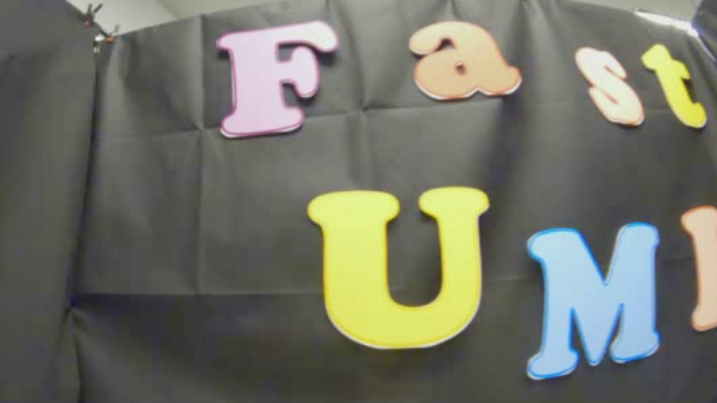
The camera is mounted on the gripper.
Distance of the point at (450, 217) from the lens? Use centimetres. 83.7
How far does the camera sit from the point at (384, 113)? Use centimetres. 93.4
Which of the point at (128, 14) and the point at (223, 19) is at the front, depth-wise? point at (223, 19)
Checking: how far is the point at (477, 42) from my camera right now? Use centimetres. 98.7
Tell me the distance from the viewpoint to the point at (238, 166). Use centimetres. 90.3
depth of the point at (112, 124)
Use centimetres. 97.3
Please compute the straight-line distance between the point at (112, 124) and the point at (384, 113). Use centimetres. 68.5
